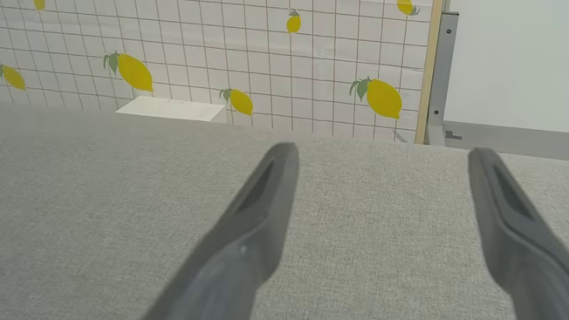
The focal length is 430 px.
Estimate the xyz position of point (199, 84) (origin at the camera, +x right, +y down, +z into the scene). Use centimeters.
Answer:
(-19.3, -17.7, 104.1)

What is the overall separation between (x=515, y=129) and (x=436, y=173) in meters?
0.803

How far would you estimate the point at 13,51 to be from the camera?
1.140 metres

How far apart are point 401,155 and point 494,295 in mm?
190

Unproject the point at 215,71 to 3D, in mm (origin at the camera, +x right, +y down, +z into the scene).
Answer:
(-152, -201, 1011)

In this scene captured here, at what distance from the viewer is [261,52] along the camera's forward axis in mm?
954

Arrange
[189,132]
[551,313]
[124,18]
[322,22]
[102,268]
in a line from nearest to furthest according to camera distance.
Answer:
[551,313]
[102,268]
[189,132]
[322,22]
[124,18]

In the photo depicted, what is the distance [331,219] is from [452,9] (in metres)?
0.797

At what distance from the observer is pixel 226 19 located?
93.6 centimetres

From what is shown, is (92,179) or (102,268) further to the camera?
(92,179)

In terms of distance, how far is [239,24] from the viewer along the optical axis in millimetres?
933

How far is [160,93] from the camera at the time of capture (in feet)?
3.562

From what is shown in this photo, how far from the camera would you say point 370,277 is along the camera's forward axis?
0.283 meters

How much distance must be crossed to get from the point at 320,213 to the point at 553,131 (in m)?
0.943

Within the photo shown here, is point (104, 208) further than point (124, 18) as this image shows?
No

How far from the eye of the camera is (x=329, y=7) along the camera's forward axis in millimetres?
856

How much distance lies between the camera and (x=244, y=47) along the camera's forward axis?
95.9 centimetres

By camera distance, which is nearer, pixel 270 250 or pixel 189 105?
pixel 270 250

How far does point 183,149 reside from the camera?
0.444m

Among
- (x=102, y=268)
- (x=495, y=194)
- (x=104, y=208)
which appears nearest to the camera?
(x=495, y=194)

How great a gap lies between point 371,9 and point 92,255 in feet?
2.289

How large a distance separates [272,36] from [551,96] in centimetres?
69.5

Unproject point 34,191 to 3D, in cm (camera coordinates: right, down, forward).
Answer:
(-19.4, 2.3, 38.3)
